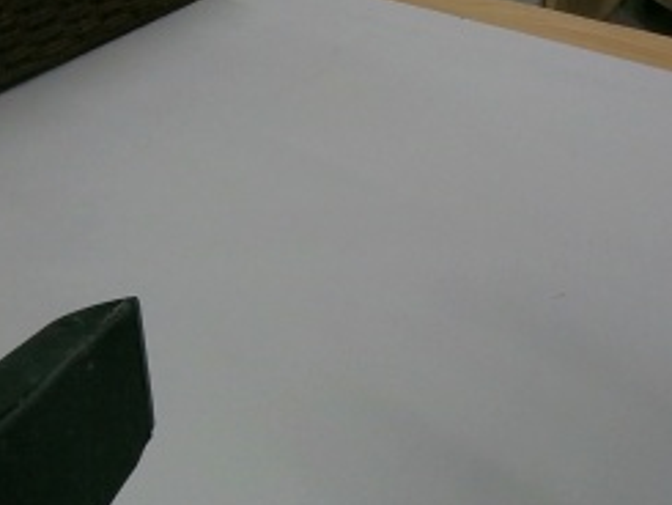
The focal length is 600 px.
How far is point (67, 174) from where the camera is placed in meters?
0.359

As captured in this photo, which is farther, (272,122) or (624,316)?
(272,122)

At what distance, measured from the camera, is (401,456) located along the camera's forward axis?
209 mm

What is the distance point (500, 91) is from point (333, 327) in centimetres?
21.2

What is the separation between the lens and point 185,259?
29.6cm

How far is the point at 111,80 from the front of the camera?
0.438 meters

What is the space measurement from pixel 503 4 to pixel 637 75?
17.1 cm

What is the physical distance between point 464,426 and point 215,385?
0.100 metres

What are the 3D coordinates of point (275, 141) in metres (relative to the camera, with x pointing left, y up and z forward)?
(0.035, 0.066, 0.364)

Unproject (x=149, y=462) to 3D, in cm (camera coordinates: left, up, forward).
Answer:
(6.7, -7.7, 21.8)

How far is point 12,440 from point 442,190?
0.891 feet

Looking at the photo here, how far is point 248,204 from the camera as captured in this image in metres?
0.321

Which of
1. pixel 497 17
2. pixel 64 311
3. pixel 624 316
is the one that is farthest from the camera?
pixel 497 17

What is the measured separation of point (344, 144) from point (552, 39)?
211mm

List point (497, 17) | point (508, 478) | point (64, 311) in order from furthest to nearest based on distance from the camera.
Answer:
point (497, 17)
point (64, 311)
point (508, 478)

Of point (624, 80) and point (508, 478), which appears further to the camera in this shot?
point (624, 80)

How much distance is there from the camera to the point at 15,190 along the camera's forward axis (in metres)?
0.352

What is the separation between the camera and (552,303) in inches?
9.91

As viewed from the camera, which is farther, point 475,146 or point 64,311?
point 475,146

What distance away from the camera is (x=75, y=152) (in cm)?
37.6

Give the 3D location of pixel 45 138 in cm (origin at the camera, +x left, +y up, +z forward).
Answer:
(18.1, 7.1, 38.9)

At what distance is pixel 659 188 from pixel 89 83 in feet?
1.242

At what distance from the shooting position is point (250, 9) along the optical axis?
509mm
